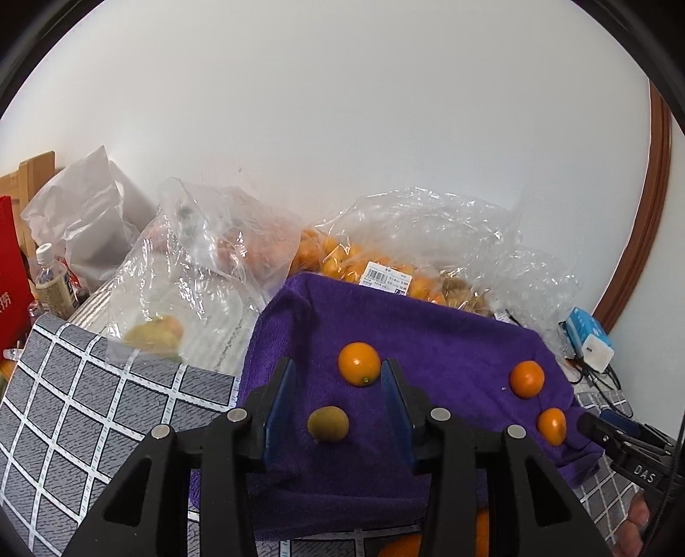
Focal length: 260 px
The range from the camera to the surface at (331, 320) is 24.8cm.
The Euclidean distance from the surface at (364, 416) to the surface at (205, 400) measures 11.2cm.
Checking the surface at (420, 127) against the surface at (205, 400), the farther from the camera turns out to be the surface at (420, 127).
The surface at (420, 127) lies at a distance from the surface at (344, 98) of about 11.4cm.
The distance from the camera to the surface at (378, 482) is 13.4cm.
